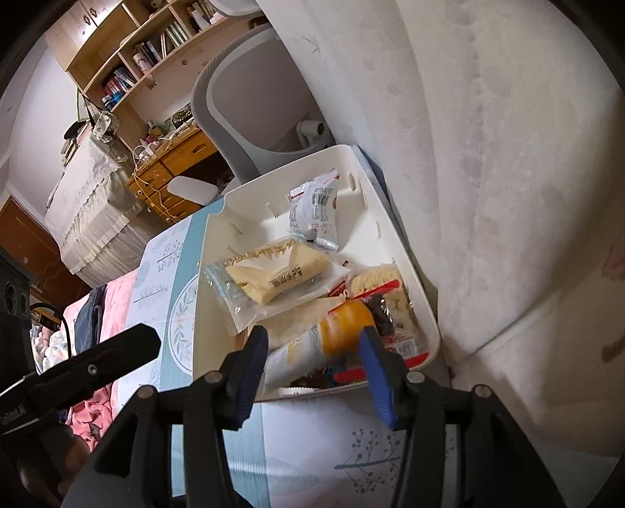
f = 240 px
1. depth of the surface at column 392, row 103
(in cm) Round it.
approx. 8 cm
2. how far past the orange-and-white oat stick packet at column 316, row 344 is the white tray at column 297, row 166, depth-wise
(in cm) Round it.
approx. 14 cm
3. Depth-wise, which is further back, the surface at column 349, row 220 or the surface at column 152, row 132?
the surface at column 152, row 132
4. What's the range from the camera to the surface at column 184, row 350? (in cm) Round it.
approx. 36 cm
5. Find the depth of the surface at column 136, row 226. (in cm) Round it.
approx. 127 cm
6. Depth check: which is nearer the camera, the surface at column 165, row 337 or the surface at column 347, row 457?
the surface at column 347, row 457
